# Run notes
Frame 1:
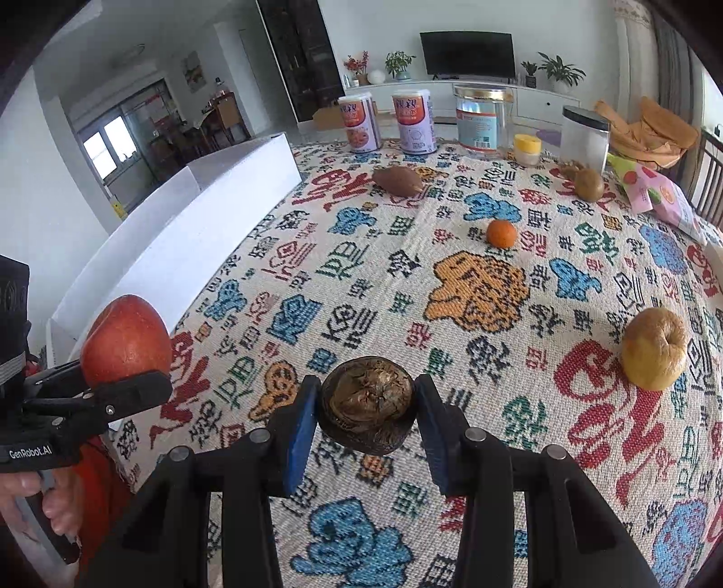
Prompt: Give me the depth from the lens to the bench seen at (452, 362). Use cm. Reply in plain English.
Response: From the viewpoint of this photo, the bench seen at (452, 362) is 19.5 cm away.

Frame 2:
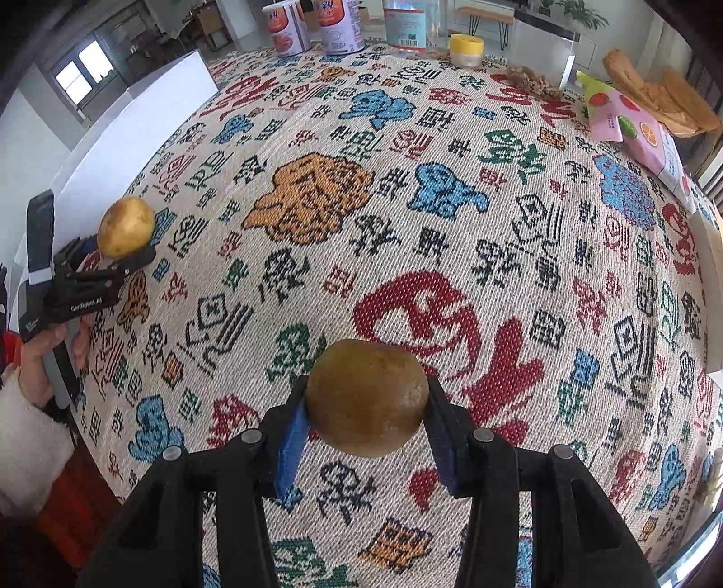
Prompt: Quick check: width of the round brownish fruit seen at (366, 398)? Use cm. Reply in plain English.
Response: Edge to edge, the round brownish fruit seen at (366, 398) spans 4.4 cm.

